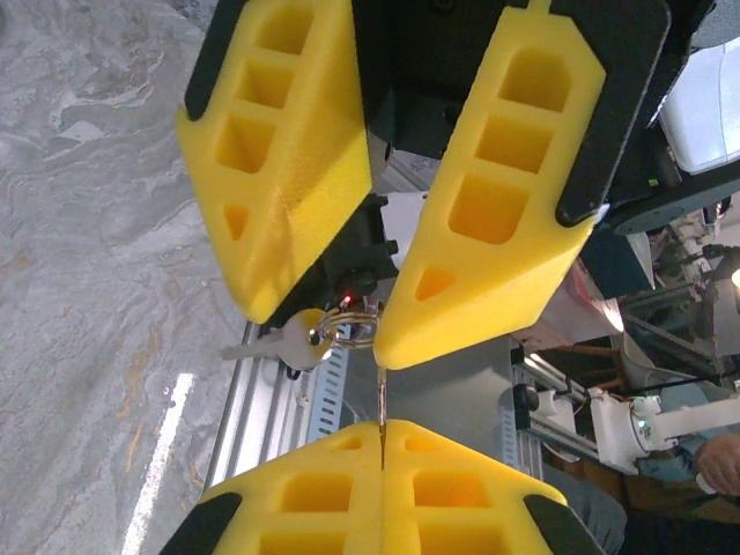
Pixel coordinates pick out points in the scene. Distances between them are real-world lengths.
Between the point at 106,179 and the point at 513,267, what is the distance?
1.427ft

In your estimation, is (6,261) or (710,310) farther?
(710,310)

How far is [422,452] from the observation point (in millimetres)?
76

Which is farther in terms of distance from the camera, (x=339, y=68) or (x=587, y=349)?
(x=587, y=349)

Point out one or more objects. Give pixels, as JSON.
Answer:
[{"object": "key", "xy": [380, 402]}]

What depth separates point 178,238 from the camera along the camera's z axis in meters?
0.44

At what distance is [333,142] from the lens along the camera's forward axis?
0.322ft

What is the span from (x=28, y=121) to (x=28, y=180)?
0.06 meters

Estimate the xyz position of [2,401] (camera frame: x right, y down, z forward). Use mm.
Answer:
(-252, 83, 303)

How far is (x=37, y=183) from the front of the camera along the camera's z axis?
364 millimetres

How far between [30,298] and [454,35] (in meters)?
0.36

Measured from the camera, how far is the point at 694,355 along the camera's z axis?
7.953 ft

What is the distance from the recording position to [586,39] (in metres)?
0.07

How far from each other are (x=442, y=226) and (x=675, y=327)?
10.181ft

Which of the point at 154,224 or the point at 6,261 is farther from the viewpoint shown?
the point at 154,224

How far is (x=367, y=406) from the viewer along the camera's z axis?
0.54 m

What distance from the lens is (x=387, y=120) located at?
0.433 feet

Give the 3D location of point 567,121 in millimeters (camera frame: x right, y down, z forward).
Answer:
(31, -25, 73)
